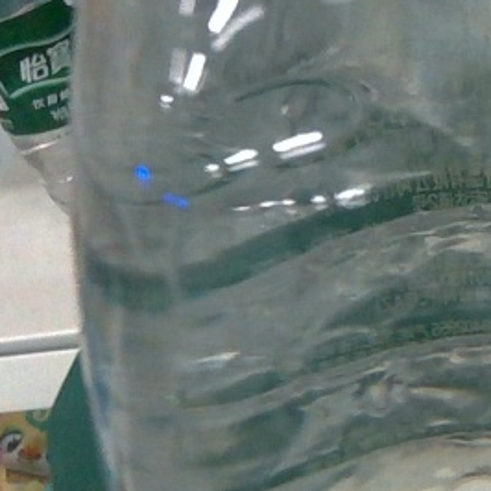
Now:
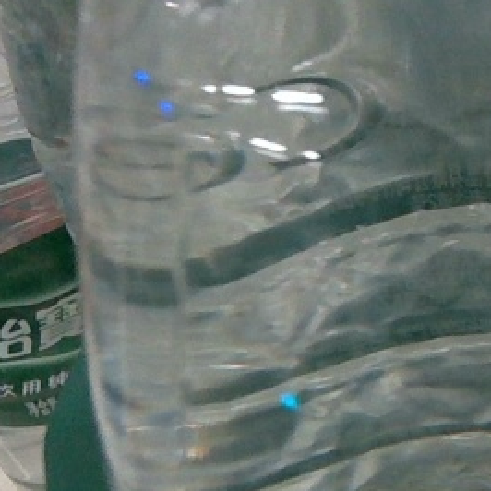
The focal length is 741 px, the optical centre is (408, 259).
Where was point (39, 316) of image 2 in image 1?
[48, 49]
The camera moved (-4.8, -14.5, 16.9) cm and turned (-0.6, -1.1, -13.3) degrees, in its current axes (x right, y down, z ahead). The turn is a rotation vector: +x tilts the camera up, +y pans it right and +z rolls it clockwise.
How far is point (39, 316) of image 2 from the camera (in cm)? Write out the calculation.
Match in image 1: (48, 49)
Lens distortion: small
With the camera's turn undone = (48, 49) rotated by (0.6, 1.1, 13.3) degrees = (122, -33)
Shift in y = -33 − 316 = -349 px
Pixels from centre = -33 − 259 = -292 px
Depth = (focal length × move down − pixels from centre × move ahead) / shift = (741 × (-14.5) − (-292) × 16.9) / (-349) = (-10744.5 − (-4934.8)) / (-349) = -5809.7 / (-349) = 16.6 cm
